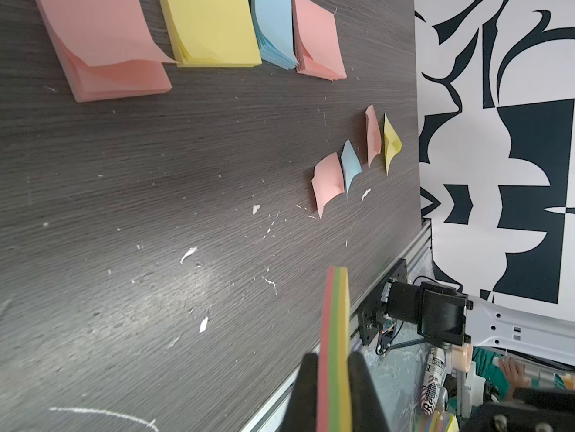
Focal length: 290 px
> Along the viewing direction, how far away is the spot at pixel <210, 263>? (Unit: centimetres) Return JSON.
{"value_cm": 26.0}
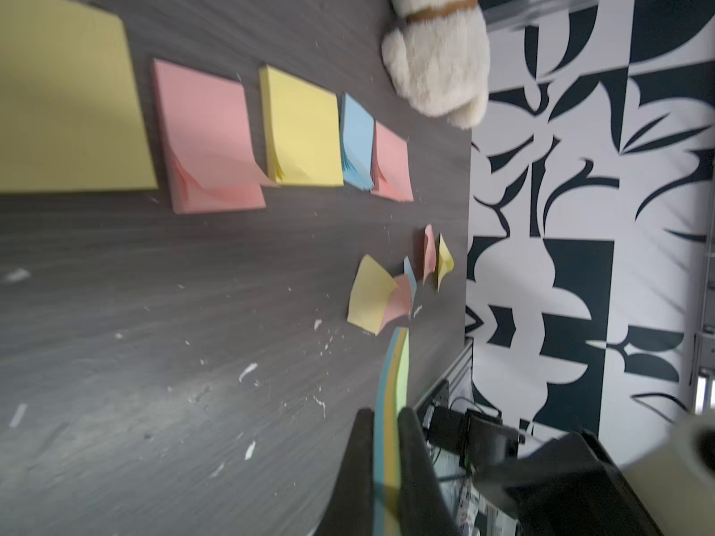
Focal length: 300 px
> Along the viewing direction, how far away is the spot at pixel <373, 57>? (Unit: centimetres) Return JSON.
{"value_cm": 33.0}
